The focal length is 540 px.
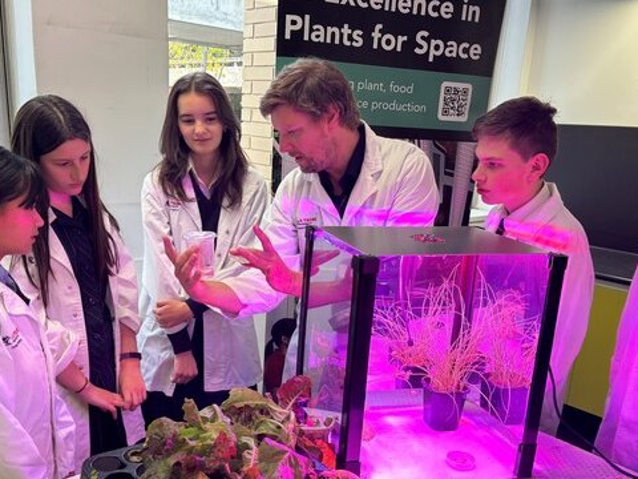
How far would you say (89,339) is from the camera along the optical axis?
1602 mm

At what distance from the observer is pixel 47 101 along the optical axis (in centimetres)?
148

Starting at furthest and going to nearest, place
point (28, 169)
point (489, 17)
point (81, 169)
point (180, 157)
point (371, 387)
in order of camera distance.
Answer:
1. point (489, 17)
2. point (180, 157)
3. point (81, 169)
4. point (28, 169)
5. point (371, 387)

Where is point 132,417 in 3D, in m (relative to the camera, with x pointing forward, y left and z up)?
(1.77, 0.62, -0.58)

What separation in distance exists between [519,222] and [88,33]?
1.78 meters

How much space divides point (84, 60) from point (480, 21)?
202 cm

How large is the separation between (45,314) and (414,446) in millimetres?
1067

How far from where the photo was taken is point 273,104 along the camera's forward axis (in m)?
1.66

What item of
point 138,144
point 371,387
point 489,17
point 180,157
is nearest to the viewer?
point 371,387

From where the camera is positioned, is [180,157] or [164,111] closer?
[180,157]

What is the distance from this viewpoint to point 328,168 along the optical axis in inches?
71.4

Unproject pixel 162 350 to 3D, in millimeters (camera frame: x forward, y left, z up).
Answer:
(2024, 589, -418)

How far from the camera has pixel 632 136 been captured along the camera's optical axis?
3133 mm

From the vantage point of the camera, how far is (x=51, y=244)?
1.52m

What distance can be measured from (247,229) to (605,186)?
2.31m

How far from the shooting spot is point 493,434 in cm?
117

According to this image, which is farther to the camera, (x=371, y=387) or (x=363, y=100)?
(x=363, y=100)

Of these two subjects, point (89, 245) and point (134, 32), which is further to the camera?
point (134, 32)

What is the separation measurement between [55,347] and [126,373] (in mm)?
297

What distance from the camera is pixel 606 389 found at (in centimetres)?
284

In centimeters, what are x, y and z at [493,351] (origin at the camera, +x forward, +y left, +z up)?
(113, -36, -23)

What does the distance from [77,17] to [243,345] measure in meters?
1.44

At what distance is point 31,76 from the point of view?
6.91 ft
